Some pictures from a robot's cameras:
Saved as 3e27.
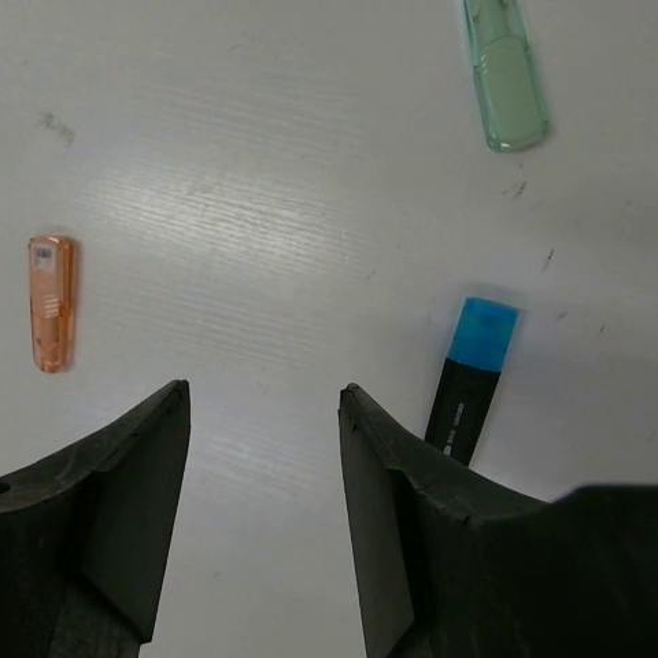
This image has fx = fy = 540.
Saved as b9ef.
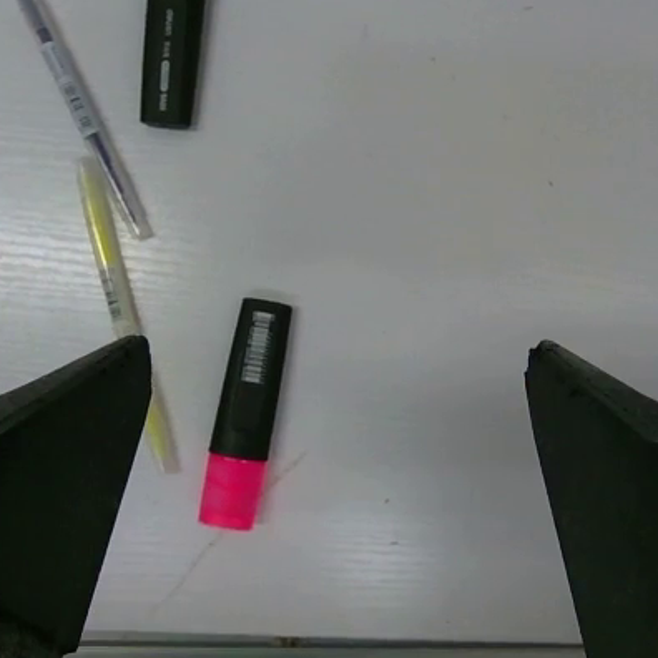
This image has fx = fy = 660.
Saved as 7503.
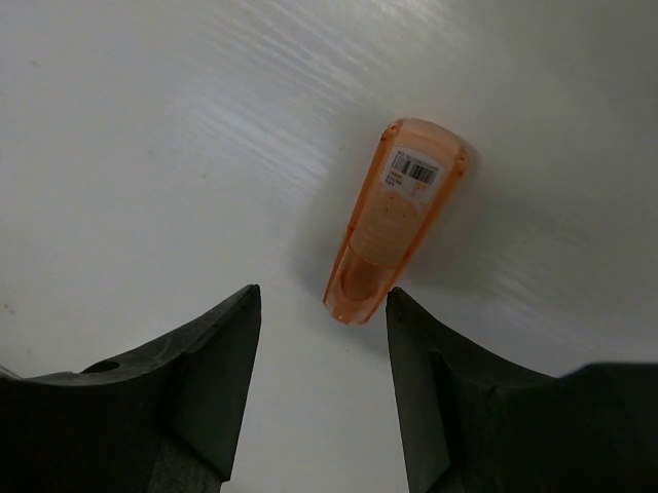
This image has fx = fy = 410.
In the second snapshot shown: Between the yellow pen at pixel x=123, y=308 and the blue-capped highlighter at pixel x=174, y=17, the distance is 13.8cm.
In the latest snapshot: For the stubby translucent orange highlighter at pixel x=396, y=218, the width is 2.5cm.
